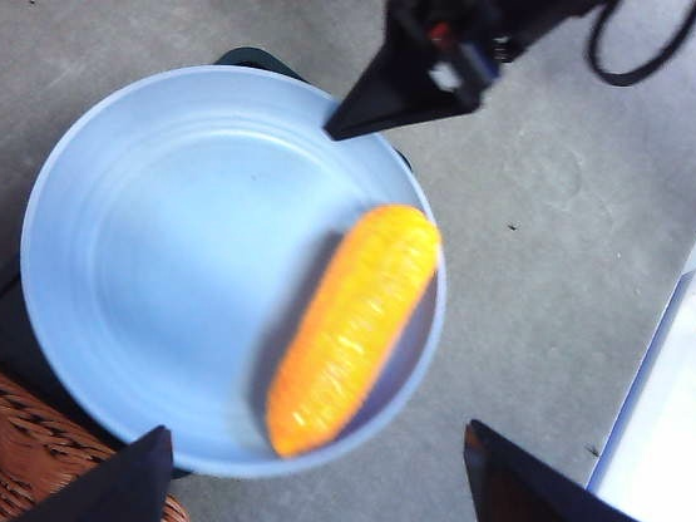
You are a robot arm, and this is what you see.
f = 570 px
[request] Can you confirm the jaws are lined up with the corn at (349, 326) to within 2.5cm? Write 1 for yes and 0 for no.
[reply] 0
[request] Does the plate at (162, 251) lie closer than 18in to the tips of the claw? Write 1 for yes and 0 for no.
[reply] 1
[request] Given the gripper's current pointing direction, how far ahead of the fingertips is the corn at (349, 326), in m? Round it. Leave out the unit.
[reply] 0.15
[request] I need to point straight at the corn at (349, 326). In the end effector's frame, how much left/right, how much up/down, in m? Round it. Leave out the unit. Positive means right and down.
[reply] [0.01, 0.04]
